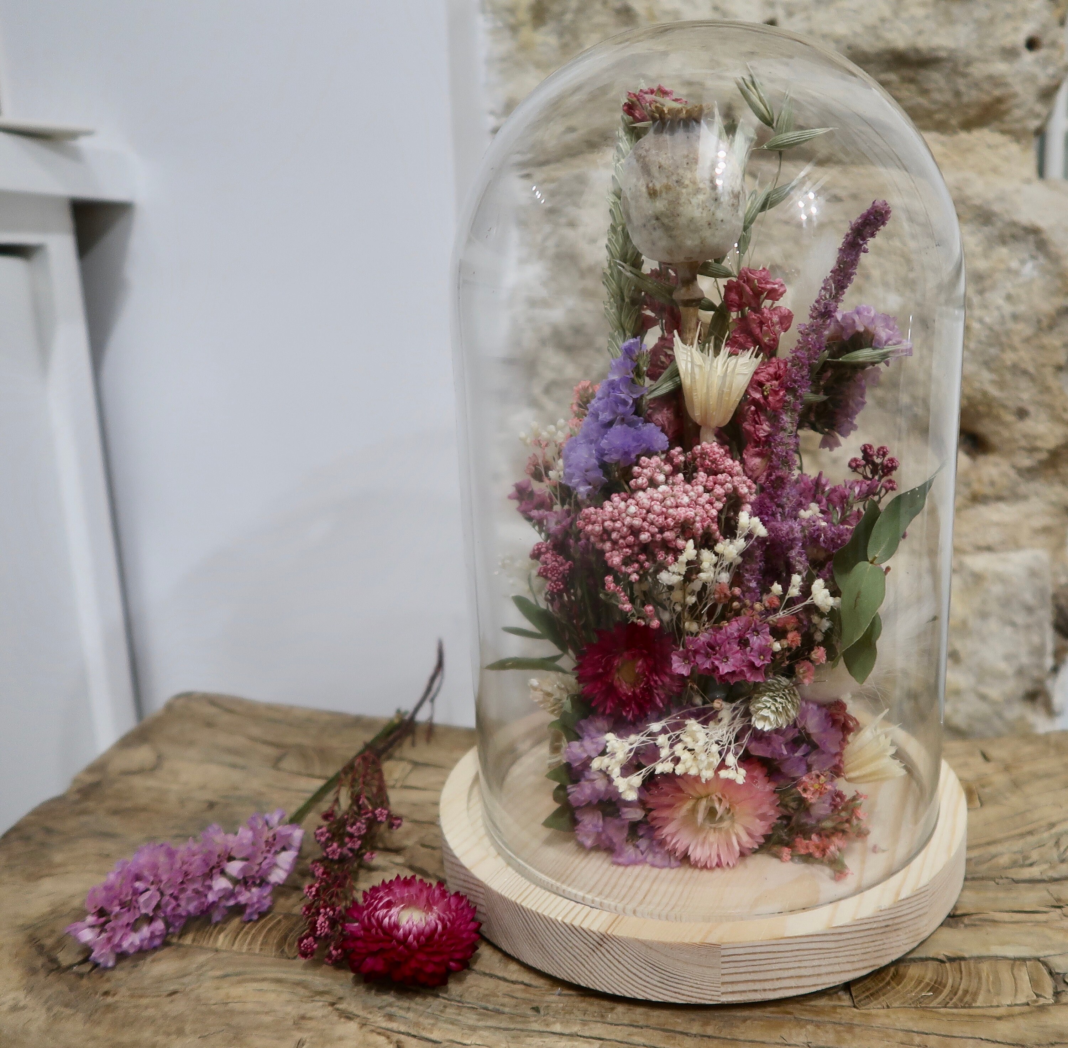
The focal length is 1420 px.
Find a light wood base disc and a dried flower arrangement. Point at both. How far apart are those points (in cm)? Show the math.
Light wood base disc: at (701, 941), depth ~ 40.4 cm
Dried flower arrangement: at (712, 525), depth ~ 41.1 cm
Offset across the image ~ 11.9 cm
Depth offset = 41.1 - 40.4 = 0.7 cm
Distance = sqrt(offset across the image**2 + depth offset**2) = sqrt(11.9**2 + 0.7**2) = 11.9 cm
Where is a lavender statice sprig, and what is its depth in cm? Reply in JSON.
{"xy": [817, 345], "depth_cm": 41.7}
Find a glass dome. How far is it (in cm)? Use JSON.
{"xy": [710, 476], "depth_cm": 41.5}
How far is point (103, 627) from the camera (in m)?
0.654
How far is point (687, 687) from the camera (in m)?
0.431
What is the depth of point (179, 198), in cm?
61.7
